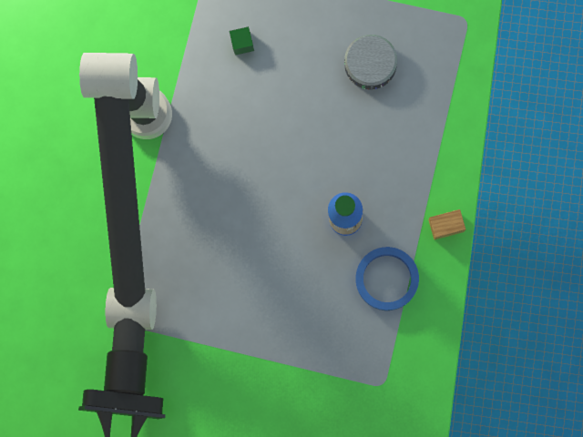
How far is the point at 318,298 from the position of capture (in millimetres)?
1921

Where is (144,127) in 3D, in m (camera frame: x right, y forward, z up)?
(-0.237, 1.938, 0.146)

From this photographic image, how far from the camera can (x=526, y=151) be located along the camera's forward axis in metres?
2.627

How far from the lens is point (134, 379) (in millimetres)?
1821

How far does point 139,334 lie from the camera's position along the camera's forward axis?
1.851 metres

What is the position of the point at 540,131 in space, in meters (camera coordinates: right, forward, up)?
(0.545, 2.632, 0.190)

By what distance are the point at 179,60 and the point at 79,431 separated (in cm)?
62.4

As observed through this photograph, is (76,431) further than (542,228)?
No

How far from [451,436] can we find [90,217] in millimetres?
1006

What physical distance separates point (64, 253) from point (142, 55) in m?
0.350

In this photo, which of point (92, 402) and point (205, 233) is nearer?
point (92, 402)

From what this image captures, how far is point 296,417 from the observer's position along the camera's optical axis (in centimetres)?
189.8

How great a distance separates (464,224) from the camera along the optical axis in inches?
74.55

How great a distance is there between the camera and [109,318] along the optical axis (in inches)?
72.85

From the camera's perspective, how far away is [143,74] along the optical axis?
1.987 metres

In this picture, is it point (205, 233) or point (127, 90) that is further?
point (205, 233)

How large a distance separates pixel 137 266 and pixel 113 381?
179 millimetres
